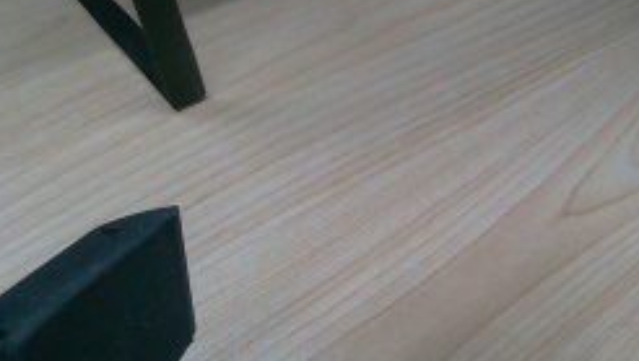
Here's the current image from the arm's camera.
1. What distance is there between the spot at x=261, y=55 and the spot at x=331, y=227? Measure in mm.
118mm.
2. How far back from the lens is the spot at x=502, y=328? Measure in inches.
6.1in.
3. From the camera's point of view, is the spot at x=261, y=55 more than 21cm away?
Yes.
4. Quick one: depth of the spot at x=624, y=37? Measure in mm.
252mm.
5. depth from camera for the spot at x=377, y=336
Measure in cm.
16.1cm.
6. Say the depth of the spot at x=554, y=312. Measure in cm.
15.6cm.
